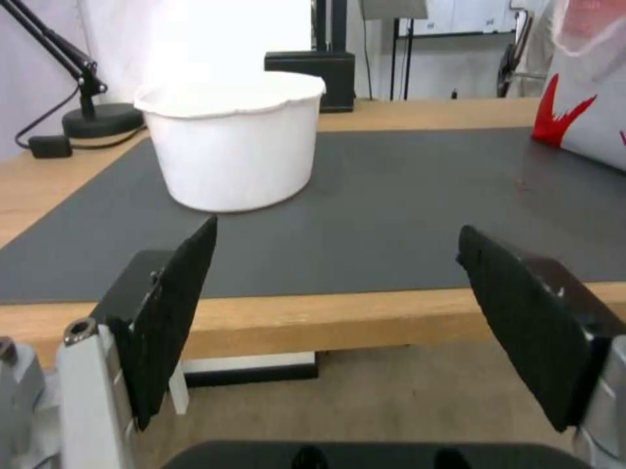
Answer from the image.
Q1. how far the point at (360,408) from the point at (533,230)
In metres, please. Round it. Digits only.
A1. 0.94

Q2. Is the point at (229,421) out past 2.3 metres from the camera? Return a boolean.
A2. False

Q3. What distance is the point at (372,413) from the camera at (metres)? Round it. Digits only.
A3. 1.12

